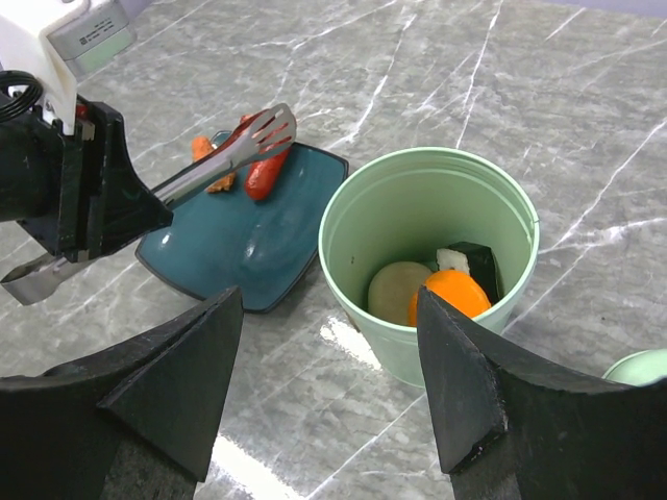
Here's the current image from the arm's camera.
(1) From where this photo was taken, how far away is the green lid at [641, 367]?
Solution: About 27.1 cm.
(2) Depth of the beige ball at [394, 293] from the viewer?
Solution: About 30.4 cm.
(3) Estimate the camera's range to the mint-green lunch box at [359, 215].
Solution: About 25.1 cm.
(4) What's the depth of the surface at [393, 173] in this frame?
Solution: About 24.0 cm.
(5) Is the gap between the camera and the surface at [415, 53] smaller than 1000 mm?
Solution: Yes.
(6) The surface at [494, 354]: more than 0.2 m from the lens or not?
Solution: No.
